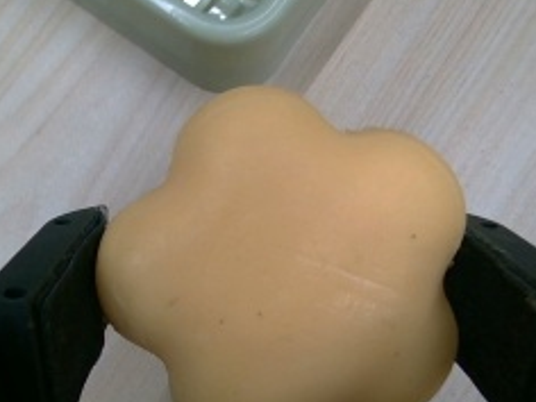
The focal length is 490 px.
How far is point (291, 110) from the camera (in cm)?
8.5
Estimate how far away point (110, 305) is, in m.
0.085
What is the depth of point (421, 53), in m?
0.168
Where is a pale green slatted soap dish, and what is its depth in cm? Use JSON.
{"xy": [216, 21], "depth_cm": 13.7}
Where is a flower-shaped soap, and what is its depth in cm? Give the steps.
Location: (273, 260)
Endpoints: (167, 180), (438, 386)
Apparent size = √((438 - 167)² + (386 - 180)²) = 340 px
Actual size ≈ 5.9 cm
Distance = focal length · actual size / apparent size = 490 · 5.9 / 340 = 8.5 cm
